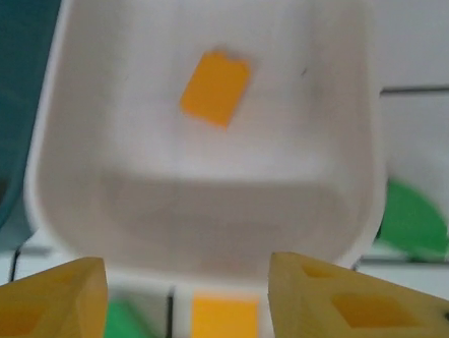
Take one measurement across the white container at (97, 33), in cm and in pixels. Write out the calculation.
Actual size ≈ 16.1 cm
Opposite edges: (45, 85), (376, 85)
Apparent size = 376 - 45 = 331 px
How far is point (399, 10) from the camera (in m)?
0.261
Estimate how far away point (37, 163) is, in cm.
19.5
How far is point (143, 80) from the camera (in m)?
0.273
